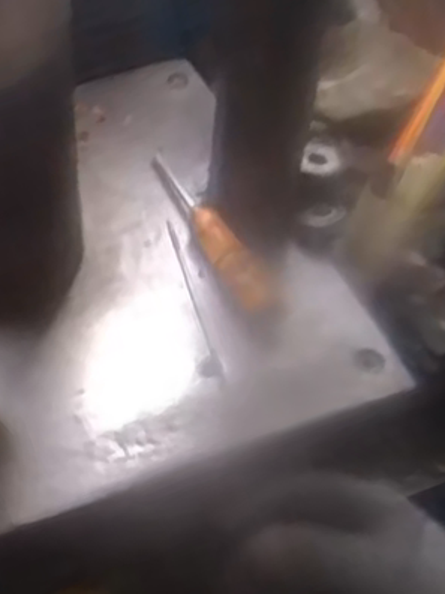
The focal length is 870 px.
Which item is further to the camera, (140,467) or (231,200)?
(231,200)

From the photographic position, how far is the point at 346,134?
84.2 centimetres

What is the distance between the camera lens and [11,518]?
1.621 feet

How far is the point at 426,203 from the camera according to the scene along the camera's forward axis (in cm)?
71.5

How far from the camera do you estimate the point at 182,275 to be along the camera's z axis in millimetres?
638

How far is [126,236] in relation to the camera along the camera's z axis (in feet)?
2.13

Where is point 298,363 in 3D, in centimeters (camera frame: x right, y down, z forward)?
(5.1, 4.6, 60.0)

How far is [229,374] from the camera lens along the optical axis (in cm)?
59.8

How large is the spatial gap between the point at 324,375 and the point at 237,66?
203mm

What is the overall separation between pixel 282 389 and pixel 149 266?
13.4 centimetres

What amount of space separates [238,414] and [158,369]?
0.208 feet

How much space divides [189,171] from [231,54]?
0.516ft

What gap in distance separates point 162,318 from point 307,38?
197 millimetres

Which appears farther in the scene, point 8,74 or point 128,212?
point 128,212

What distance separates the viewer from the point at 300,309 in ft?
2.01

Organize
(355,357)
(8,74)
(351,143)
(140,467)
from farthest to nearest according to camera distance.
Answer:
1. (351,143)
2. (355,357)
3. (140,467)
4. (8,74)

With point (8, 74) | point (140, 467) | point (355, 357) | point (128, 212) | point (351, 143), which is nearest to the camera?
point (8, 74)

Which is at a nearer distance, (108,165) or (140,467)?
(140,467)

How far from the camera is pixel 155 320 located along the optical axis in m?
0.61

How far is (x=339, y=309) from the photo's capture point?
1.997 feet

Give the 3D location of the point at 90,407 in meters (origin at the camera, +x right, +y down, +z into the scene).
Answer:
(-0.085, 0.071, 0.554)

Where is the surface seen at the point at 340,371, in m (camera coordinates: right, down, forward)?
(0.078, 0.051, 0.594)

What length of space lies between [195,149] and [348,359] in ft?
0.76
